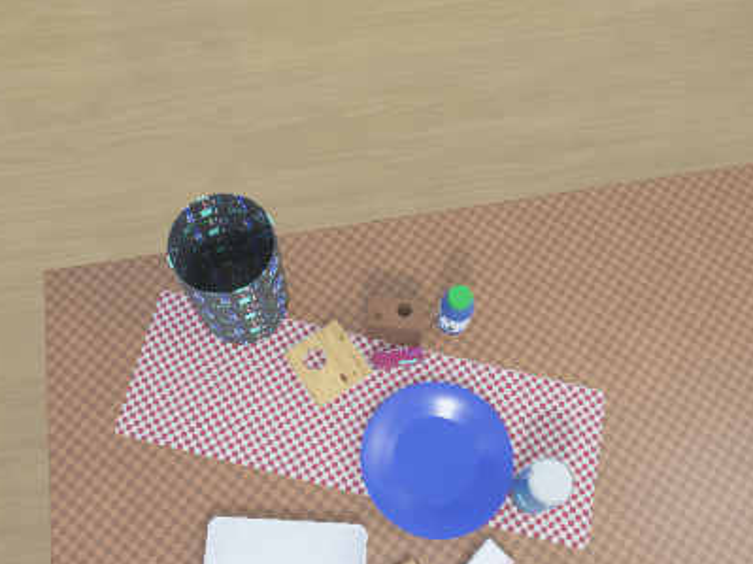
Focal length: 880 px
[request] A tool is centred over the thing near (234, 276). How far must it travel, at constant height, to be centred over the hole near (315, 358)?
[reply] approximately 0.131 metres
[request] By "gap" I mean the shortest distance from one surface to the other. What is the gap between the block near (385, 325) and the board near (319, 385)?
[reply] approximately 0.019 metres
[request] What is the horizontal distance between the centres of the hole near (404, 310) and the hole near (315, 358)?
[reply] approximately 0.127 metres
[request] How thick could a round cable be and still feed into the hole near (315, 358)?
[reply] approximately 0.032 metres
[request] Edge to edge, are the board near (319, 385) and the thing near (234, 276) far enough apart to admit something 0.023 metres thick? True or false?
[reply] true
